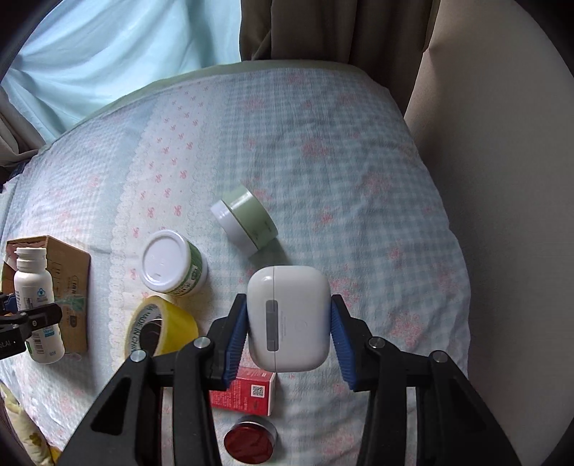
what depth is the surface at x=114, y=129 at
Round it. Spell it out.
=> Thirty-six centimetres.
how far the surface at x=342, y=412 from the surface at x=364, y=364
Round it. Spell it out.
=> Nineteen centimetres.
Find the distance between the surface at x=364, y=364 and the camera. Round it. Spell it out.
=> Seven centimetres.
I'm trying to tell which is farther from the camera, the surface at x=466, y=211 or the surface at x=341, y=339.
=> The surface at x=466, y=211.
